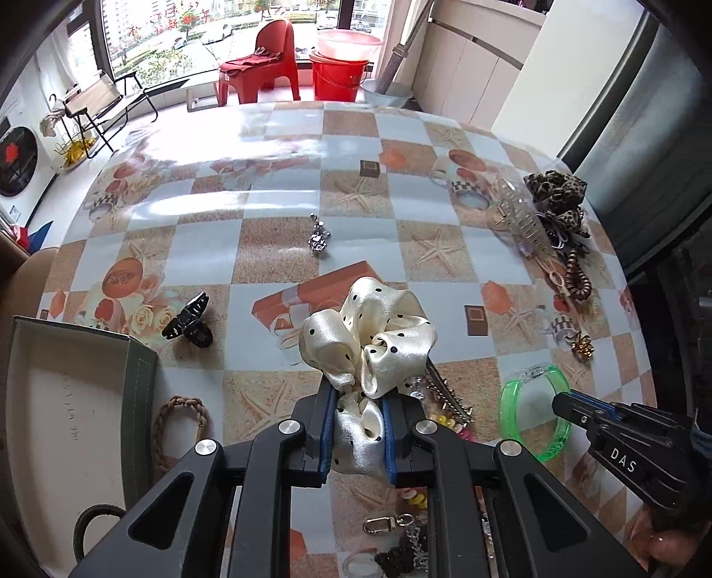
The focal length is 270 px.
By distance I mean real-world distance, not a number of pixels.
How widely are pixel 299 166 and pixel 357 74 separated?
56.80 inches

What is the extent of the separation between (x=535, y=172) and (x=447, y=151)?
161mm

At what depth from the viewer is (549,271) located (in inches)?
9.32

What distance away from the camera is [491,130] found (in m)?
0.603

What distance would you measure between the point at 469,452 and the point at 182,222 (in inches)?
10.44

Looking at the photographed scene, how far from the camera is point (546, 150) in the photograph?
42.9 cm

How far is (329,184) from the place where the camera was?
0.241 metres

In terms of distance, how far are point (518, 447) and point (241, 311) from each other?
0.180 m

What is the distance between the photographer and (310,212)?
0.225m

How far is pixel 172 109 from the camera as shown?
1.212m

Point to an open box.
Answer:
(67,400)

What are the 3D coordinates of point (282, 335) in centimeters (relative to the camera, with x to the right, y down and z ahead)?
(-5.1, 2.1, 17.9)

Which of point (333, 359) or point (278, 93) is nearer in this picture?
point (333, 359)

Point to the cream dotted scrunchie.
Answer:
[370, 329]

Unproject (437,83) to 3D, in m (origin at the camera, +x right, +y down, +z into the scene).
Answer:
(0.406, -1.141, 1.035)

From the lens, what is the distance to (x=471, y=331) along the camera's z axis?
0.655 feet

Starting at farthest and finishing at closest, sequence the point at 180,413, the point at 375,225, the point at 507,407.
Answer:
the point at 375,225, the point at 507,407, the point at 180,413

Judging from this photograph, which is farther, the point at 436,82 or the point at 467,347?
the point at 436,82

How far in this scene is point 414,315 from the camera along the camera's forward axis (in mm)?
111
